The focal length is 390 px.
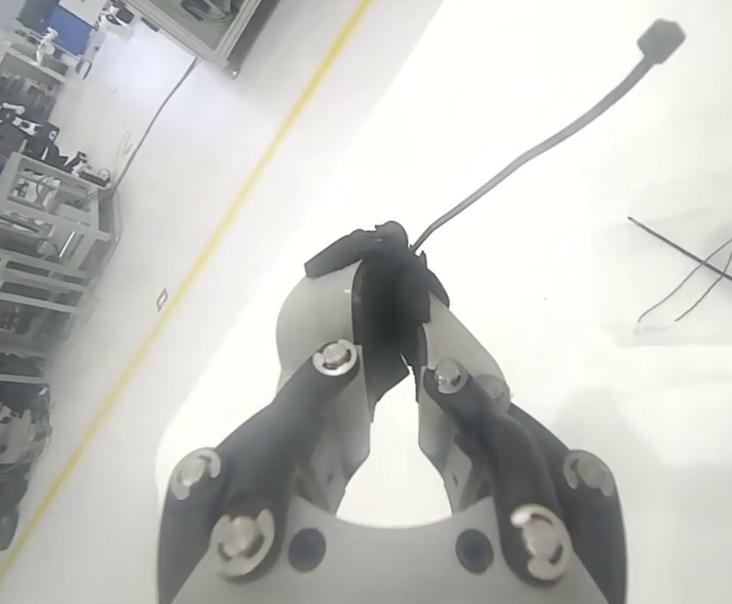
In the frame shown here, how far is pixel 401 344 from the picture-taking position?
0.349 ft

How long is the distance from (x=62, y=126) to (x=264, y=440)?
23.341 ft

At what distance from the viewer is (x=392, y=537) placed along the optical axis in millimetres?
65

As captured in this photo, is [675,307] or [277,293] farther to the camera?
[277,293]

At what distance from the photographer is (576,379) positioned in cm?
27.8

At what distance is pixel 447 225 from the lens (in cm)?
38.9

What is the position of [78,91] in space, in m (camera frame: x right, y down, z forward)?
(-3.834, -2.865, 5.369)

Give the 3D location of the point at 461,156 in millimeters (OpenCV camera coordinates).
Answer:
(105, -158, 401)

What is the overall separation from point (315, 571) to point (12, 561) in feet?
13.209

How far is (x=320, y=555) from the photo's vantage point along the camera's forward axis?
0.218 ft

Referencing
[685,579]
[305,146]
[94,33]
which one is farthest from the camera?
[94,33]

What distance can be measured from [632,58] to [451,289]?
252 mm

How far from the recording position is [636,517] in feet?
0.780

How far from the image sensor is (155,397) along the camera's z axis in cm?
232.0

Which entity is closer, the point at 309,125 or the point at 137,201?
the point at 309,125

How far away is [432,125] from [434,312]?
15.85 inches

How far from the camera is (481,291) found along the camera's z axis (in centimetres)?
34.7
